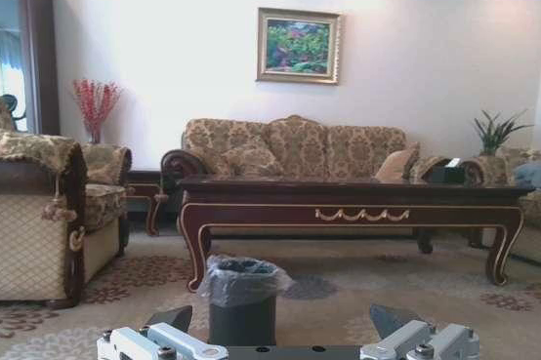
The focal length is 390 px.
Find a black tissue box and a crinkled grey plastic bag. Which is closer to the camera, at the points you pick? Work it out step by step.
Black tissue box: pixel (443, 175), depth ≈ 197.5 cm
Crinkled grey plastic bag: pixel (235, 280), depth ≈ 110.0 cm
Comparison: 110.0 < 197.5
Closer: crinkled grey plastic bag
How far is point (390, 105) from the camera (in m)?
3.785
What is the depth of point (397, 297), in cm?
173.2
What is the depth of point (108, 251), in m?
2.025
